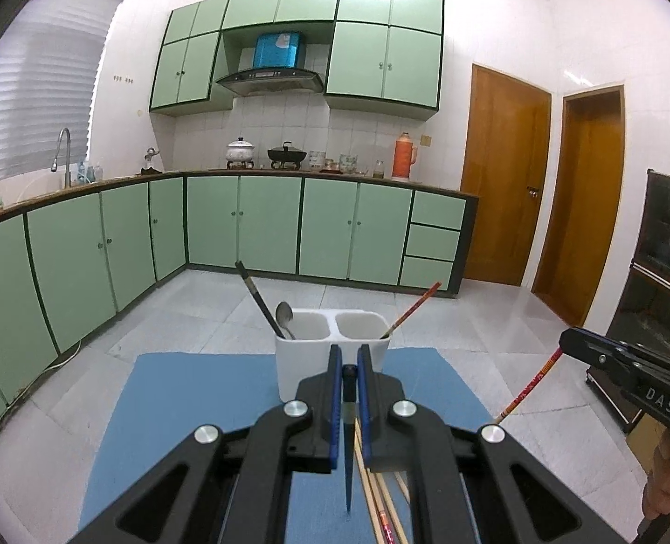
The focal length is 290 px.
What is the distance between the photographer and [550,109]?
73.21 inches

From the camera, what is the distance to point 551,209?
2095 millimetres

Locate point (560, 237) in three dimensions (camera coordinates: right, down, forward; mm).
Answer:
(2170, -361, 2134)

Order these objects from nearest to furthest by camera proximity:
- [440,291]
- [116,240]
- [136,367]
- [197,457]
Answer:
1. [197,457]
2. [136,367]
3. [116,240]
4. [440,291]

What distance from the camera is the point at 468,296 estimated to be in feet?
7.03

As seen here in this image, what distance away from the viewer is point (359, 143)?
223.7cm

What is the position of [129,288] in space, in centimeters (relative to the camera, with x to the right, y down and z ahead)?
(-125.5, 8.5, 141.9)

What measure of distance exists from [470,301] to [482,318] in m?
0.27

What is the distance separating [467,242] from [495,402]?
3.885 feet

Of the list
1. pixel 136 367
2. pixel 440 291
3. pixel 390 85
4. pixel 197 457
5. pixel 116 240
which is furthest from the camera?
pixel 440 291

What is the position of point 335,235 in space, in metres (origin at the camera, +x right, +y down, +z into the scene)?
(-0.001, -0.253, 1.967)

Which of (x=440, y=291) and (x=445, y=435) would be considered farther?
(x=440, y=291)

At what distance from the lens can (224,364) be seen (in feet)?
1.45

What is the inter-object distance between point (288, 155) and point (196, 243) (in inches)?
38.89

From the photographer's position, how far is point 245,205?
1.95 meters

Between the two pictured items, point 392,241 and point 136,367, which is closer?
point 136,367

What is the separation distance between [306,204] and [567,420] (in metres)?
2.00

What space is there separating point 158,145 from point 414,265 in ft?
8.14

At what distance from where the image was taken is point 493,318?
1790mm

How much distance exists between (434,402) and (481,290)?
87.08 inches

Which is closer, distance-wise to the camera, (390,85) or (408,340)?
(408,340)

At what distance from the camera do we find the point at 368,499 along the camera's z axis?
24.0cm

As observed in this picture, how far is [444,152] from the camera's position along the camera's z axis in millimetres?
2187
